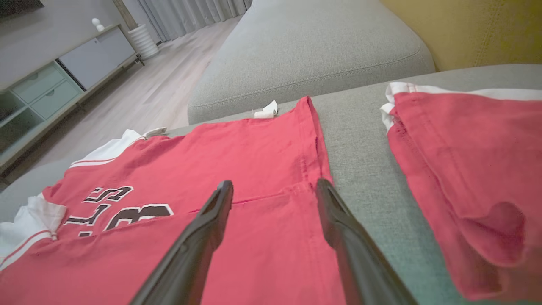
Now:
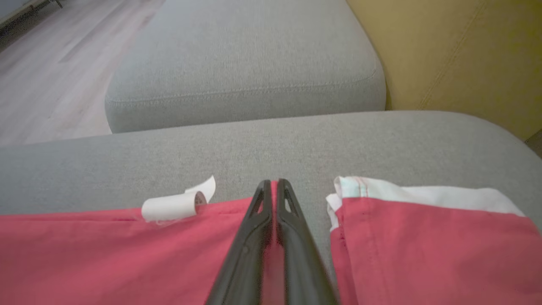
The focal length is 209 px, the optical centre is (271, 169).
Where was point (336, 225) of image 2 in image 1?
[391, 124]
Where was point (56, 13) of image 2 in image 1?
[139, 70]
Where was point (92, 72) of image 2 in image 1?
[168, 108]
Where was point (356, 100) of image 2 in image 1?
[404, 76]
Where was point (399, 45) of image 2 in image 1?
[440, 22]
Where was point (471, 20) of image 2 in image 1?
out of view
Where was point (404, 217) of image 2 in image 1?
[453, 102]
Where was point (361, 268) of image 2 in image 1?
[416, 128]
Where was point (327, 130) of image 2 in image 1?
[377, 88]
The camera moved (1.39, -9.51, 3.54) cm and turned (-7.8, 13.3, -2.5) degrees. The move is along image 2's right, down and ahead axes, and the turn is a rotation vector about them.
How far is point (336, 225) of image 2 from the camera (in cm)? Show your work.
In image 1: (391, 124)
Lens distortion: small
Corrected for the turn = (391, 124) rotated by (7.8, -13.3, 2.5) degrees = (338, 103)
Shift in y = 103 - 225 = -122 px
Pixels from centre = 103 - 169 = -66 px
Depth = (focal length × move down - pixels from centre × move ahead) / shift = (209 × (-9.51) - (-66) × 3.54) / (-122) = (-1987.59 - (-233.64)) / (-122) = -1753.95 / (-122) = 14.4 cm
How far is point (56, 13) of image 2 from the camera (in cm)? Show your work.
In image 1: (139, 70)
Lens distortion: too large to triangulate
Estimated depth ≈ 182.2 cm
